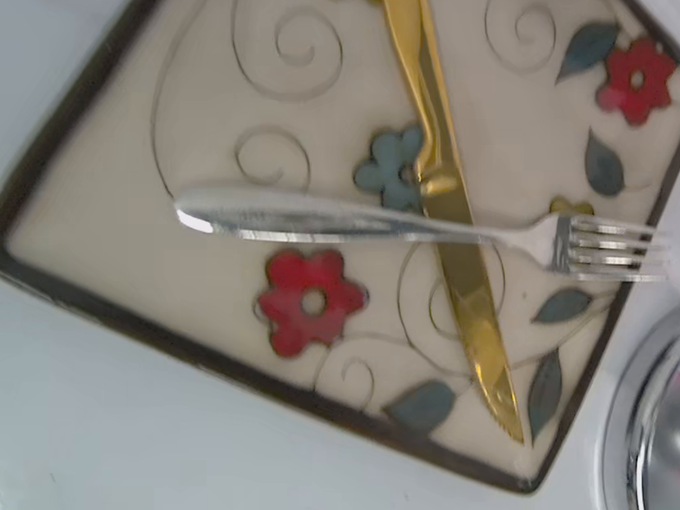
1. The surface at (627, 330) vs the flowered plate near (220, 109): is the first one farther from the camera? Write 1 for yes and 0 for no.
1
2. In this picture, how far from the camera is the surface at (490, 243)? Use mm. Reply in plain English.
The distance between the lens and the surface at (490, 243) is 238 millimeters.
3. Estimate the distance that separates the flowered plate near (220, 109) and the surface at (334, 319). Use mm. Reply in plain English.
A straight line from the flowered plate near (220, 109) to the surface at (334, 319) would be 83 millimeters long.
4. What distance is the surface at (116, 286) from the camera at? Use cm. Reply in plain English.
The surface at (116, 286) is at a depth of 21.2 centimeters.
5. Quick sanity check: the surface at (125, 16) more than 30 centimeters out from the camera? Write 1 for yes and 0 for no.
0
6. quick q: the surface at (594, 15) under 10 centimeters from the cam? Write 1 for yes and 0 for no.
0
